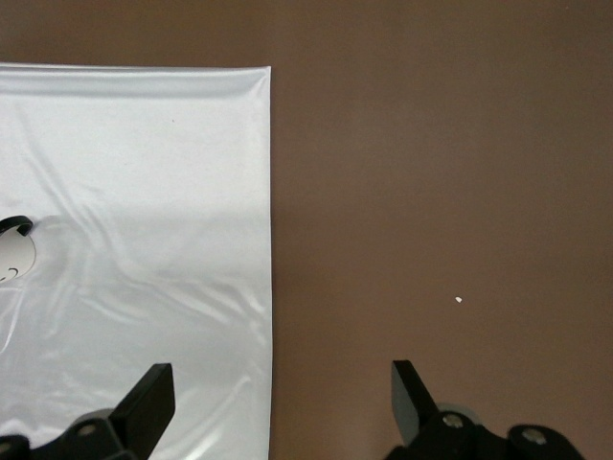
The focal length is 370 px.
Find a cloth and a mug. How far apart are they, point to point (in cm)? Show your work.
Cloth: pixel (144, 192), depth ≈ 57.7 cm
Mug: pixel (12, 258), depth ≈ 54.4 cm
Difference in the image plane ≈ 20.8 cm
Depth difference = 57.7 − 54.4 = 3.3 cm
Total distance = √(difference in the image plane² + depth difference²) = √(20.8² + 3.3²) = 21.1 cm
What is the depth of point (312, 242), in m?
0.589
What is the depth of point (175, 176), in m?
0.574
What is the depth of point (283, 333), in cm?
61.3
